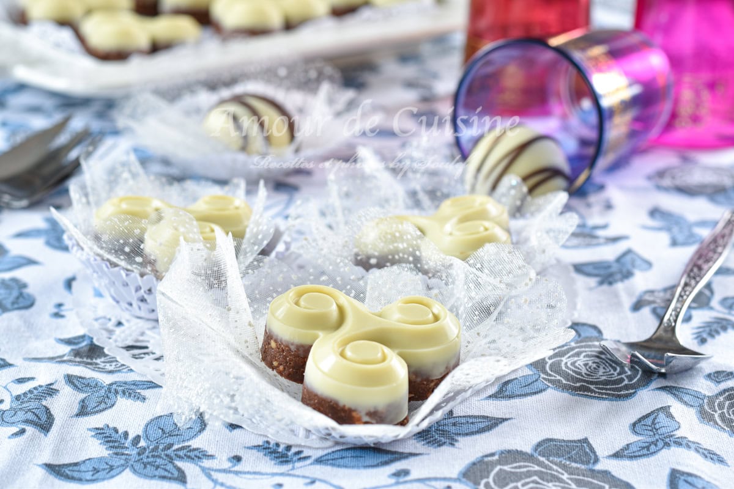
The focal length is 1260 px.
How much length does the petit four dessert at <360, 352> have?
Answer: At full length, the petit four dessert at <360, 352> measures close to 4.2 centimetres.
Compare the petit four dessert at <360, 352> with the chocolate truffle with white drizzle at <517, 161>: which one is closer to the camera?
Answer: Measured from the camera, the closer of the petit four dessert at <360, 352> and the chocolate truffle with white drizzle at <517, 161> is the petit four dessert.
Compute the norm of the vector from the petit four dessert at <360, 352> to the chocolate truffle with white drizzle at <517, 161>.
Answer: The Euclidean distance from the petit four dessert at <360, 352> to the chocolate truffle with white drizzle at <517, 161> measures 12.9 centimetres.
